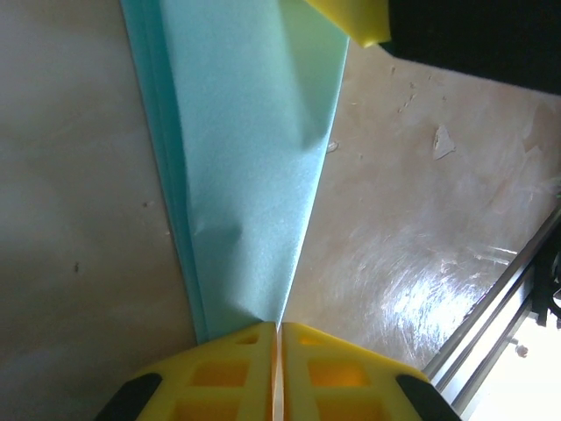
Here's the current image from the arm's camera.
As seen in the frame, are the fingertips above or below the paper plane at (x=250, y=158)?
below
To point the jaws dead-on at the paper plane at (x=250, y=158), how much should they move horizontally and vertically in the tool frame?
0.3 in left, then 1.9 in up
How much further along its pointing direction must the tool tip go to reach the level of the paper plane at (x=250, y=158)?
about 0.3 in
